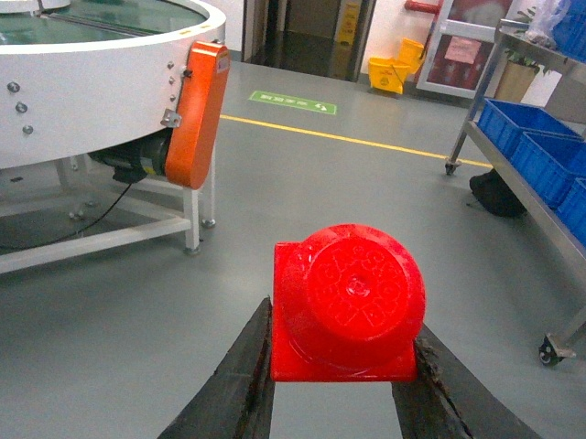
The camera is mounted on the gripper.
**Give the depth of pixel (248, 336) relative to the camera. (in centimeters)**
7.7 centimeters

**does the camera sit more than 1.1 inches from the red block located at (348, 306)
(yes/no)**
yes

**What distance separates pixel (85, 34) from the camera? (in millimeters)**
1054 millimeters

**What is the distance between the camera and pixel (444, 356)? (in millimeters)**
74 millimeters

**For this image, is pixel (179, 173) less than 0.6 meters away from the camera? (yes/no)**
no

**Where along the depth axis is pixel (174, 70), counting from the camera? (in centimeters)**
101.5 centimeters

